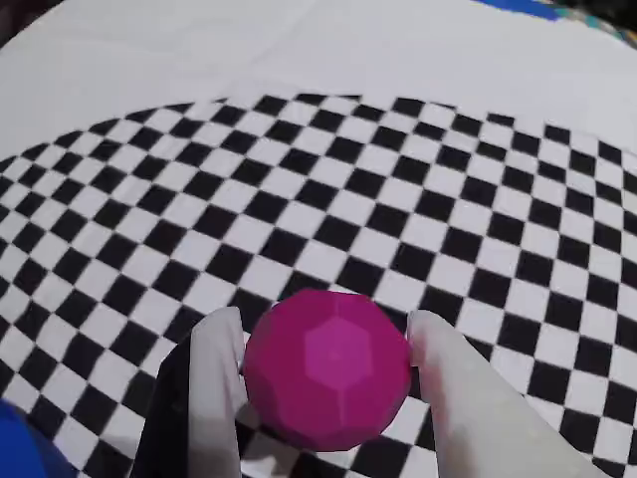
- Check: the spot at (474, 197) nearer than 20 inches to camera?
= yes
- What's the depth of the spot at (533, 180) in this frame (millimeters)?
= 315
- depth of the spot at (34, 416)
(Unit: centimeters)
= 20.0
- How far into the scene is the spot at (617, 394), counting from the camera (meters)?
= 0.223
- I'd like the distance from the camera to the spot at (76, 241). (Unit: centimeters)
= 26.8
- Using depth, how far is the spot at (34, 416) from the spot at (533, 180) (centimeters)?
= 30.8
